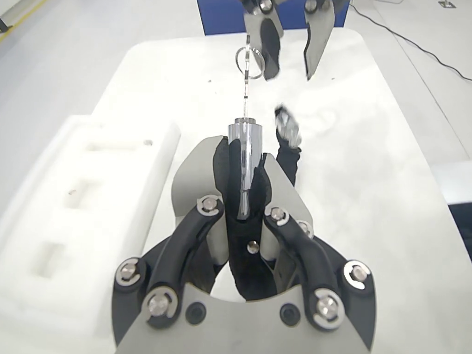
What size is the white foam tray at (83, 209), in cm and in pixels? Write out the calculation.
Physical span ≈ 28.4 cm
Opposite edges: (26, 321), (127, 125)
Apparent span = √((127 - 26)² + (321 - 125)²) = 220 px
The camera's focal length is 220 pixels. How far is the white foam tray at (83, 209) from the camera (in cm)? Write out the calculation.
Distance from the camera = focal length · physical span / apparent span = 220 · 28.4 / 220 = 28.4 cm
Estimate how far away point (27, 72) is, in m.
1.690
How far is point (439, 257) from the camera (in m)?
0.250
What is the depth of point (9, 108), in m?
1.457
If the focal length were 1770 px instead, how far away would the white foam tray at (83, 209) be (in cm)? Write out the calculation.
Distance from the camera = focal length · physical span / apparent span = 1770 · 28.4 / 220 = 228.5 cm
